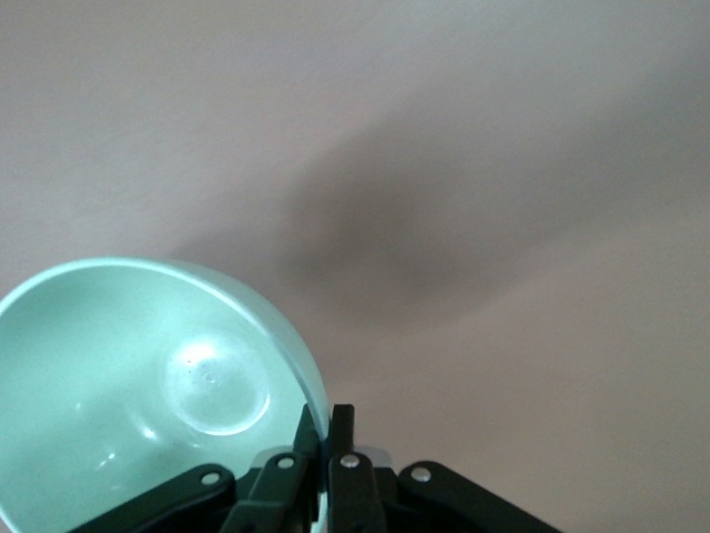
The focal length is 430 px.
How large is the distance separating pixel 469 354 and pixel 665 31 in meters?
0.222

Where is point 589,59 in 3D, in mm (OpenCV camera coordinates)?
(127, -114, 233)

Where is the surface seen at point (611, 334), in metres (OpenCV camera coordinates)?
(0.178, 0.046, 0.298)

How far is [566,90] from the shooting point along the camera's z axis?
0.239 metres

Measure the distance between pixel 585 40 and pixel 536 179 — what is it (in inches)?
3.02

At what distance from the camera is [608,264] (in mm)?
278

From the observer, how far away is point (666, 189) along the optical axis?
0.845ft

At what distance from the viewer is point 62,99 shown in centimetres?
25.7

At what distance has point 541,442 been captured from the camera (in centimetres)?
33.8

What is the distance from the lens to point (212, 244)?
0.288 m

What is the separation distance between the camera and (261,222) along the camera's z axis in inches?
11.03

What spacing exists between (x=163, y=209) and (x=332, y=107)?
0.129 m

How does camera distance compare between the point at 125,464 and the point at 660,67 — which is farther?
the point at 660,67

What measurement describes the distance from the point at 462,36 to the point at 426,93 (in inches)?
1.35

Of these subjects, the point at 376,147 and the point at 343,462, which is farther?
the point at 376,147

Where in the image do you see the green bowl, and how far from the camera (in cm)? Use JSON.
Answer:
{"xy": [143, 378], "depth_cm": 18.4}

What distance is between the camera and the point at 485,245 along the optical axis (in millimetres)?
278

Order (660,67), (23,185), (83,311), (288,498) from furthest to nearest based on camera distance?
(23,185)
(660,67)
(83,311)
(288,498)
